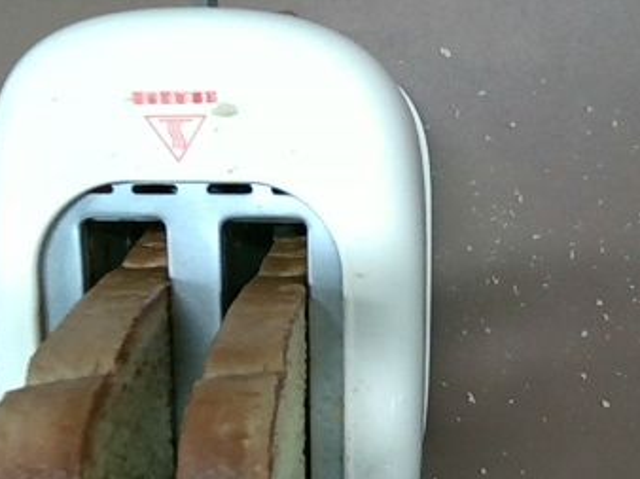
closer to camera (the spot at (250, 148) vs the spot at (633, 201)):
the spot at (250, 148)
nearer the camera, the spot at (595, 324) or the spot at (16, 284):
the spot at (16, 284)
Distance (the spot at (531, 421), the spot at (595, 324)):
2.4 inches
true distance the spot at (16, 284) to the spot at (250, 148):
3.2 inches
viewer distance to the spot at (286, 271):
9.0 inches
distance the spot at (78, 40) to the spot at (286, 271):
3.5 inches
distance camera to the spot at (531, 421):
14.7 inches
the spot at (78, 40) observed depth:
8.6 inches
